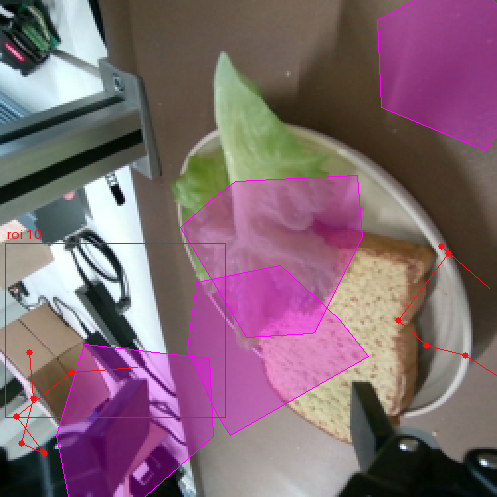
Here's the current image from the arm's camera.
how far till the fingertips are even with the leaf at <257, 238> 3.8 cm.
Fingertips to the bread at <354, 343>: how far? 7.6 cm.
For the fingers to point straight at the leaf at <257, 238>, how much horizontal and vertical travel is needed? 0.1 cm to the right; 6.2 cm up.
